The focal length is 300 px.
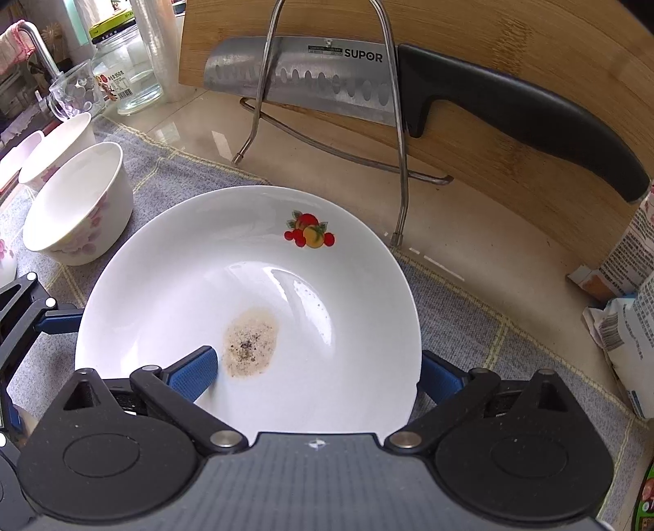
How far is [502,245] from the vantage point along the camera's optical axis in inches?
7.08

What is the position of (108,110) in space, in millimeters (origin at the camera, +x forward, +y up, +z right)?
(331, 263, -325)

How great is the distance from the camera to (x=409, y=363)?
113 millimetres

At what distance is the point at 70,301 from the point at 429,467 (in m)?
0.250

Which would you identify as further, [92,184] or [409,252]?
[92,184]

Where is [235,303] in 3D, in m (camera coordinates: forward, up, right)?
(0.164, -0.013, -0.046)

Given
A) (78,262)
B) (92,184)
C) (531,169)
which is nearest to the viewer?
(531,169)

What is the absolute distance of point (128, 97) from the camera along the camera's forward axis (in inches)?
11.53

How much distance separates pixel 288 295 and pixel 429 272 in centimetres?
8.4

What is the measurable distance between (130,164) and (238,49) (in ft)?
0.519

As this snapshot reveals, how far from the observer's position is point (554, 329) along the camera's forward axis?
5.86 inches

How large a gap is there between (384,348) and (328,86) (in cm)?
14.1

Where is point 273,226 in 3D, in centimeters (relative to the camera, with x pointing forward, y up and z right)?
(17.3, 3.1, -2.6)

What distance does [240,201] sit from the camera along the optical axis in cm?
17.0

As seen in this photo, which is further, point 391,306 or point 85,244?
point 85,244

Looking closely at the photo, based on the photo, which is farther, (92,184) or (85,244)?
(92,184)

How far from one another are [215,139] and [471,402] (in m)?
0.282

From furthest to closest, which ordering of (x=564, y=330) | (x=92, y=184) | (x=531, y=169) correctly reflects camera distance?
(x=92, y=184), (x=564, y=330), (x=531, y=169)

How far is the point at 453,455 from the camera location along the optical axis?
4.7 centimetres

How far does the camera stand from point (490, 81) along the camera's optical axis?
0.293 feet

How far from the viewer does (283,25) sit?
5.32 inches

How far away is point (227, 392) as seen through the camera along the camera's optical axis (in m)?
0.142

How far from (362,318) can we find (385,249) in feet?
0.115
